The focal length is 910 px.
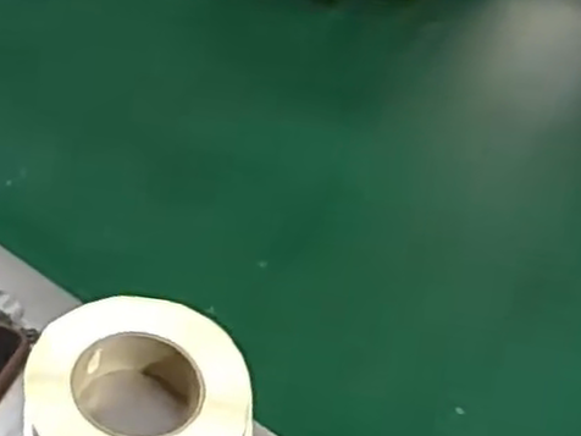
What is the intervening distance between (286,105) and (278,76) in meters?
0.06

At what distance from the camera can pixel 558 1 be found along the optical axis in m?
1.12

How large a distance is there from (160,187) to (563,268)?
0.33m

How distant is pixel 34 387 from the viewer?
1.725 ft

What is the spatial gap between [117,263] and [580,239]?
0.38 metres

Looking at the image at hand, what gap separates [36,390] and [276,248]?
0.27 meters

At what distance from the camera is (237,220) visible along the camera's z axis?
0.74 m

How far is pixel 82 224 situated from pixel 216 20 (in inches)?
11.91

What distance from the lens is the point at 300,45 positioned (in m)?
0.92

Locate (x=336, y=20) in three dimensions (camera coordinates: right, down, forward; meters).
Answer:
(0.044, -0.206, 0.983)

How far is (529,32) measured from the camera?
107.2cm

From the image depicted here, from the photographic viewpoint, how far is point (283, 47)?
2.970ft

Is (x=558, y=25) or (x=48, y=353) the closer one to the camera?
(x=48, y=353)

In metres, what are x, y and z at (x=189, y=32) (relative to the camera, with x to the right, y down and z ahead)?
(-0.102, -0.185, 0.909)

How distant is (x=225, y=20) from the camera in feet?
3.05

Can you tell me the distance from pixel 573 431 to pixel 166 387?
1.215ft

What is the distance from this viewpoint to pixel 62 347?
547mm

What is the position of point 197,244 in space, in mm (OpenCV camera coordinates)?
(-77, 22, 734)

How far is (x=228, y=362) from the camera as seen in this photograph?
22.23 inches
